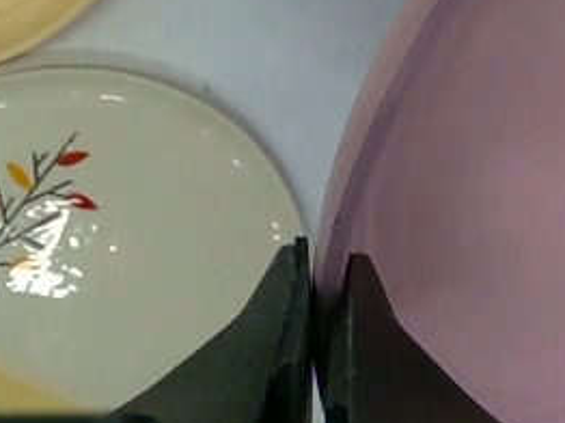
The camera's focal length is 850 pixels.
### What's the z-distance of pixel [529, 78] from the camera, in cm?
approximately 14.8 centimetres

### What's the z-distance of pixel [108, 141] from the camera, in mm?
approximately 369 millimetres

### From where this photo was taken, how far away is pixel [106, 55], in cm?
approximately 36.3 centimetres

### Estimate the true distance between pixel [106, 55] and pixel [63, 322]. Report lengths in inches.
approximately 4.7 inches

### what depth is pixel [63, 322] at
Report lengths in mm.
approximately 386 millimetres

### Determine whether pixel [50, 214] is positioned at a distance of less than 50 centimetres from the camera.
yes

